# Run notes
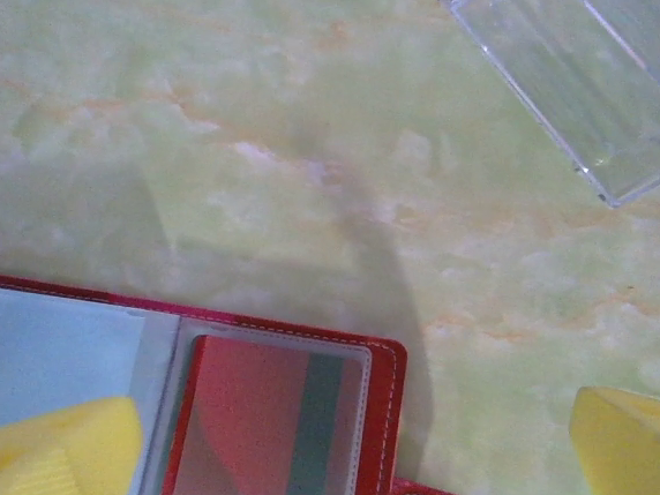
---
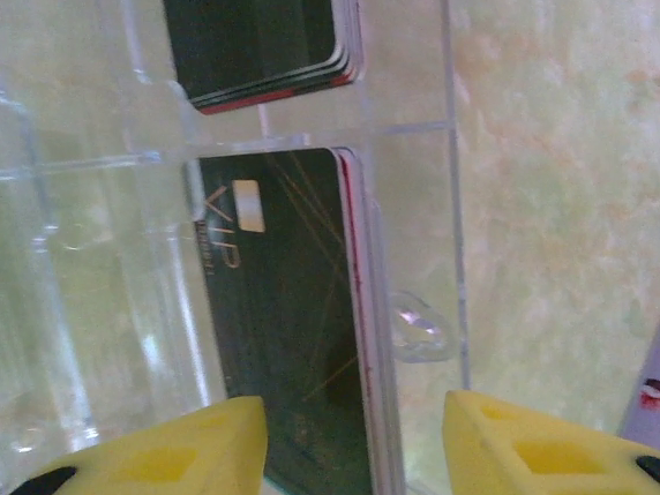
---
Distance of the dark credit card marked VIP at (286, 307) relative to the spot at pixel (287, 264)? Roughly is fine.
around 10 mm
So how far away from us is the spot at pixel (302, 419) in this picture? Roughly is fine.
around 94 mm
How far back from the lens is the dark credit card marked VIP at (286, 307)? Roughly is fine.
around 89 mm
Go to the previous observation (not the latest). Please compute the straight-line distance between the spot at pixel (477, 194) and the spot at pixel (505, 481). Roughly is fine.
around 95 mm
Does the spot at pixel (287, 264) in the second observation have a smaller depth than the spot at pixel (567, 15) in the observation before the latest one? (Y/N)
Y
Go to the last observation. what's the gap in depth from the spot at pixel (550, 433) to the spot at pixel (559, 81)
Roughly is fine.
around 203 mm
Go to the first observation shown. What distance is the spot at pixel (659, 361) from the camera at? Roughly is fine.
around 146 mm
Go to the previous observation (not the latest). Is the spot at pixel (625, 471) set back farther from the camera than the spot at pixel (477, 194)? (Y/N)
N
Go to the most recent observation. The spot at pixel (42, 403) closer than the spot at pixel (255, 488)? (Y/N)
N
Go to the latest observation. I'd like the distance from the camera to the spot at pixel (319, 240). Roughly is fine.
around 77 mm
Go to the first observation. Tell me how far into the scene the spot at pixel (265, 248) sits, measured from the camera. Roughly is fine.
around 158 mm
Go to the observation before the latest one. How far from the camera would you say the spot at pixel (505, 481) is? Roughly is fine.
around 140 mm
